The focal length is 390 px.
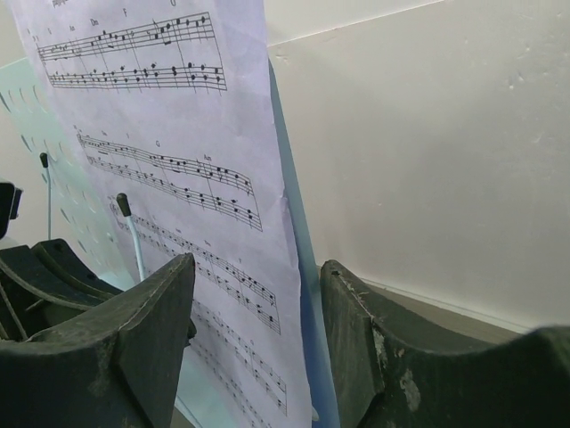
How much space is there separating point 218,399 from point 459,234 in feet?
1.87

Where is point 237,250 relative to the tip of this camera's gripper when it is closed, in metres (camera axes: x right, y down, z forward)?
(-0.008, -0.003, 0.002)

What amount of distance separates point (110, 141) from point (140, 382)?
0.486ft

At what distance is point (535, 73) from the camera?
49.3 cm

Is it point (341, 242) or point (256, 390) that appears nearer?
point (256, 390)

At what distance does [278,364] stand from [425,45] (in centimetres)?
53.7

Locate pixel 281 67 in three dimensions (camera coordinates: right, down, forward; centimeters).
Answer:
(-0.7, -28.8, 75.8)

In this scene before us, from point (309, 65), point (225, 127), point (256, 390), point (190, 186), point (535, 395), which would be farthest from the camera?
point (309, 65)

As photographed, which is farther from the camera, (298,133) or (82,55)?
(298,133)

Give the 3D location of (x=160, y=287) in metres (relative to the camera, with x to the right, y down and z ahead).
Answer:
(-0.033, 0.019, 0.099)

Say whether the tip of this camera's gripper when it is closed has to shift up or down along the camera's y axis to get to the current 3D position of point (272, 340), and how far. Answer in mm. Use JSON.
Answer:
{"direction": "down", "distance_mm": 36}

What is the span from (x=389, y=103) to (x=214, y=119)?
0.58 m

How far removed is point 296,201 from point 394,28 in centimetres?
55.1

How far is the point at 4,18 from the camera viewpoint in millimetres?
680

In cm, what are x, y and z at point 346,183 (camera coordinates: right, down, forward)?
(12.9, -6.5, 83.2)

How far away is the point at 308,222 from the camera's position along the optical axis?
101.6cm

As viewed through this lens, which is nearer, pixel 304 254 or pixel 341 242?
pixel 304 254

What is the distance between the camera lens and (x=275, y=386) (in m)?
0.18

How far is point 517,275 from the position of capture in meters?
0.68

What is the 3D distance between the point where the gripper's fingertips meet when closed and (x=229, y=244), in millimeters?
13

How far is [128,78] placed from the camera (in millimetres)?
147

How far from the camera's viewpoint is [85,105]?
196 mm

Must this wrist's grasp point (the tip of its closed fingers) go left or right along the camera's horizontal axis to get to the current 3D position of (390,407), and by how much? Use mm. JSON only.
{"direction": "right", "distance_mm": 30}

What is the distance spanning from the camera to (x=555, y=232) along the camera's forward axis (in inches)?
23.31

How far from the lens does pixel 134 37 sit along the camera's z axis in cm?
13.1

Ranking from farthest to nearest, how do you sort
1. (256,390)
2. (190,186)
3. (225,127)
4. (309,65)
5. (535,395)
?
(309,65)
(256,390)
(190,186)
(225,127)
(535,395)

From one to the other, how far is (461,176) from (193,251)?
569mm
